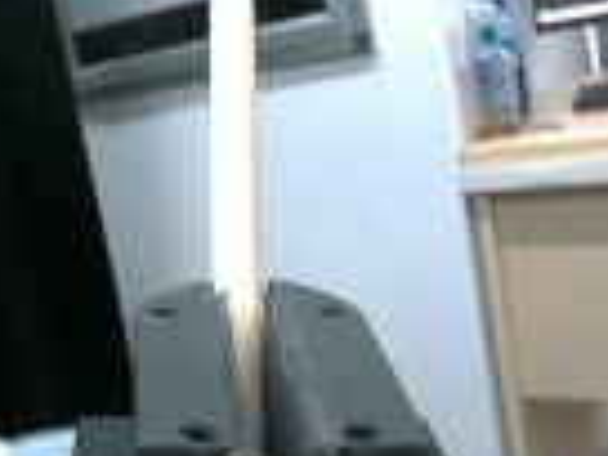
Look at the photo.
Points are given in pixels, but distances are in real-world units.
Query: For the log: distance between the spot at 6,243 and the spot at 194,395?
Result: 162.0 cm
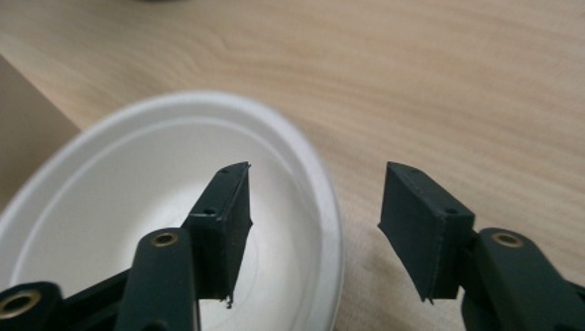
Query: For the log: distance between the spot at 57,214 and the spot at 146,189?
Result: 3.7 cm
